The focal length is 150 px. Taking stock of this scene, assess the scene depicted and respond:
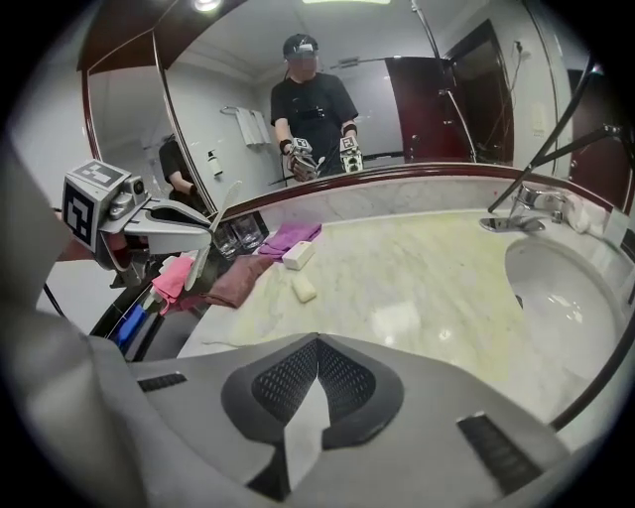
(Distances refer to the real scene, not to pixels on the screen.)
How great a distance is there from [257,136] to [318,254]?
146.3cm

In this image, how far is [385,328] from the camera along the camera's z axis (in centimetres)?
16.8

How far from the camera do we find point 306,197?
1.363 feet

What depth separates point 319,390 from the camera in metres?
0.13

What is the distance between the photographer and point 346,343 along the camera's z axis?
91 millimetres

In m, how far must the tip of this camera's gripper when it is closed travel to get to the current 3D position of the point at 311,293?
0.13

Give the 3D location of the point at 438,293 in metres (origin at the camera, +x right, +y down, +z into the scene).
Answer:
(0.171, 0.051, 0.179)

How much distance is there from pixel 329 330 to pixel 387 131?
2571 mm

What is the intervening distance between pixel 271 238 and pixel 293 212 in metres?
0.10

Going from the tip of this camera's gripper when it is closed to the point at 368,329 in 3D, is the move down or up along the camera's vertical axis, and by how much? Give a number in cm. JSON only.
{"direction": "down", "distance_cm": 3.9}

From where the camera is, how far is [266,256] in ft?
1.15

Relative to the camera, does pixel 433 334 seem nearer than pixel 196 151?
Yes

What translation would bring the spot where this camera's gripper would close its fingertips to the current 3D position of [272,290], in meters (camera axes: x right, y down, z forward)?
(-0.084, 0.011, 0.174)

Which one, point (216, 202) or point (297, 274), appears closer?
point (297, 274)

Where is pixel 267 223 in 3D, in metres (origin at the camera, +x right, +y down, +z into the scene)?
(-0.180, -0.118, 0.498)

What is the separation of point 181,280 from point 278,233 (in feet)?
1.09

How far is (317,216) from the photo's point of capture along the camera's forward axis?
44.6cm

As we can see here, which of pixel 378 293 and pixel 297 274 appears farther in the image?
pixel 297 274

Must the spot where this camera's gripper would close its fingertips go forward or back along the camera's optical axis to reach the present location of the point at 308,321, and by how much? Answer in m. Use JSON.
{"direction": "forward", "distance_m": 0.100}

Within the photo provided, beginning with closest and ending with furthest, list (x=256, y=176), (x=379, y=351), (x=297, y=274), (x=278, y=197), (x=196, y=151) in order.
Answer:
1. (x=379, y=351)
2. (x=297, y=274)
3. (x=278, y=197)
4. (x=196, y=151)
5. (x=256, y=176)

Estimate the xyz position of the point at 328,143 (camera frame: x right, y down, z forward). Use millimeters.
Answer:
(62, -723, 810)

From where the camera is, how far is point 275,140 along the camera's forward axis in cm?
136.9

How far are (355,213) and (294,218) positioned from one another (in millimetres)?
192

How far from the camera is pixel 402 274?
8.96 inches

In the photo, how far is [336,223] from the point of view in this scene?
440 millimetres

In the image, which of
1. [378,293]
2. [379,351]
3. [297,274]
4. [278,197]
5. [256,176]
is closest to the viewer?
[379,351]

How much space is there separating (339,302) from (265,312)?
0.13 metres
